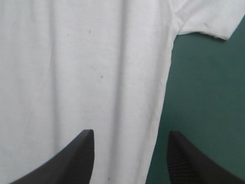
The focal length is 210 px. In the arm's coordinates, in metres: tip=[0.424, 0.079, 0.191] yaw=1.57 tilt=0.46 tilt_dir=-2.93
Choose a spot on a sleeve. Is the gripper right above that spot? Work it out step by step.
Sleeve: at (208, 21)
Spot straight below the gripper: (139, 128)
Offset right in the picture ~ 0.076 m
Offset up in the picture ~ 0.120 m
Picture right, in the arm's axes = (cos(yaw), sin(yaw)) = (cos(1.57), sin(1.57)) = (0.001, 1.000)
Picture up, in the arm's axes = (-sin(yaw), cos(yaw)) = (-1.000, 0.001)
Move = offset right * picture right + offset up * picture up = 0.076 * (0.001, 1.000) + 0.120 * (-1.000, 0.001) = (-0.120, 0.076) m
Target = tip + move = (0.424, 0.079) + (-0.120, 0.076) = (0.304, 0.155) m
Distance to move = sqrt((-0.120)**2 + 0.076**2) = 0.142 m
Lined up (within 0.02 m)? 0.142 >= 0.02, so no
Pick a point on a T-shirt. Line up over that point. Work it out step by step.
T-shirt: at (71, 62)
Spot straight below the gripper: (139, 128)
Offset right in the picture ~ -0.080 m
Offset up in the picture ~ 0.074 m
Picture right, in the arm's axes = (cos(yaw), sin(yaw)) = (cos(1.57), sin(1.57)) = (0.001, 1.000)
Picture up, in the arm's axes = (-sin(yaw), cos(yaw)) = (-1.000, 0.001)
Move = offset right * picture right + offset up * picture up = -0.080 * (0.001, 1.000) + 0.074 * (-1.000, 0.001) = (-0.074, -0.080) m
Target = tip + move = (0.424, 0.079) + (-0.074, -0.080) = (0.350, -0.001) m
Distance to move = sqrt((-0.074)**2 + (-0.080)**2) = 0.109 m
Lined up already (within 0.02 m)? 0.109 >= 0.02, so no
